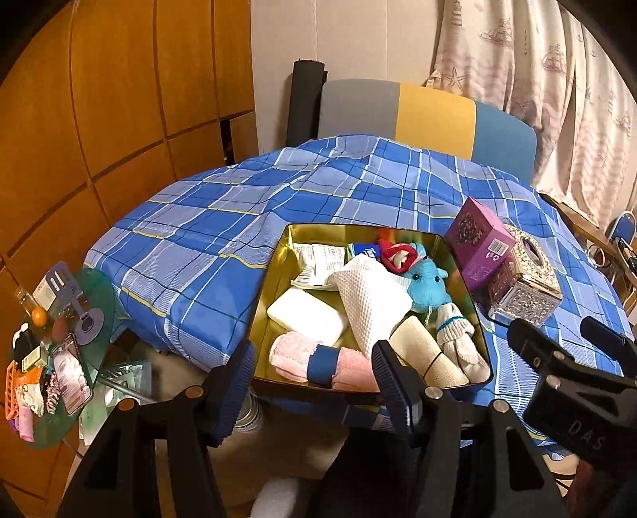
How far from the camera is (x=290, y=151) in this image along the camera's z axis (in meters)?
0.846

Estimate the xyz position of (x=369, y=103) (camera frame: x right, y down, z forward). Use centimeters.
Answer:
(26.6, -82.4, 91.4)

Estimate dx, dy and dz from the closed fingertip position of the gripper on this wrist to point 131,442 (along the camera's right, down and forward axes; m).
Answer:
(-0.054, 0.014, -0.085)

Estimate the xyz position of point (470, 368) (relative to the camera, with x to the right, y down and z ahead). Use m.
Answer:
(0.182, 0.104, 0.226)

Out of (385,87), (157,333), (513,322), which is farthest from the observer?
(385,87)

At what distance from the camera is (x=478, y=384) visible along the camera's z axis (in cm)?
19.6

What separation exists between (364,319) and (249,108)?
1538mm

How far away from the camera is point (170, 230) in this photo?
518mm

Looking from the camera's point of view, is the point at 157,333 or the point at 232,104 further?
the point at 232,104

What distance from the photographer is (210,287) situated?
37.7 centimetres

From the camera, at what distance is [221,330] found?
324mm

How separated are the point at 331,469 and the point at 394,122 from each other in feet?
4.043

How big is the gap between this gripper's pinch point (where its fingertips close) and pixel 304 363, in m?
0.130

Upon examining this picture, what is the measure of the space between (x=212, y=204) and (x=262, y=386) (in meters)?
0.541

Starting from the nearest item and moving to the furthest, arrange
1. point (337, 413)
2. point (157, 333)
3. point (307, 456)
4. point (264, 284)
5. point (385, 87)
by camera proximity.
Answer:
1. point (337, 413)
2. point (264, 284)
3. point (157, 333)
4. point (307, 456)
5. point (385, 87)

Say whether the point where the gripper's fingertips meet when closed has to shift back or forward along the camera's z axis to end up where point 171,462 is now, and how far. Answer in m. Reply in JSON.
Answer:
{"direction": "back", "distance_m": 0.088}

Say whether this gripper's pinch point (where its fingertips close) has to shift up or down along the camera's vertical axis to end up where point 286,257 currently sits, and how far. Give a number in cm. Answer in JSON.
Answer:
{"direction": "up", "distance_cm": 7.0}

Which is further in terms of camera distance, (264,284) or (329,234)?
(329,234)

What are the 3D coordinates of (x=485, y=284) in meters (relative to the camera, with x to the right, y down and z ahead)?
(0.282, 0.010, 0.326)

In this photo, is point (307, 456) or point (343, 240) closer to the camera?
point (343, 240)

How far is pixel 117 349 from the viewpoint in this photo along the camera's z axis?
2.324 feet

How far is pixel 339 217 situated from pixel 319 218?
4.2cm

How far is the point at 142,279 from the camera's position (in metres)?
0.396

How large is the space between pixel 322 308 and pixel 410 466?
0.242 m

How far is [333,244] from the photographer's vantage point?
43.3cm

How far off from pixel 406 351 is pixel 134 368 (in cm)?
73.2

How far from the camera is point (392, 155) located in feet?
2.466
